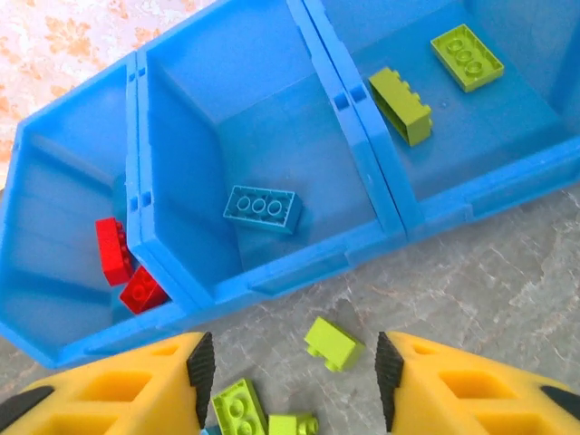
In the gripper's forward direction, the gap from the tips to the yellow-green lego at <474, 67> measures 255 mm.
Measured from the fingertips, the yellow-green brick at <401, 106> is 240 mm away.
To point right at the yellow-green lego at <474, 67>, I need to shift 153 mm to the right and 54 mm up.
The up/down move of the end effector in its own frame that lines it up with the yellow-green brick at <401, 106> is 27 mm up.
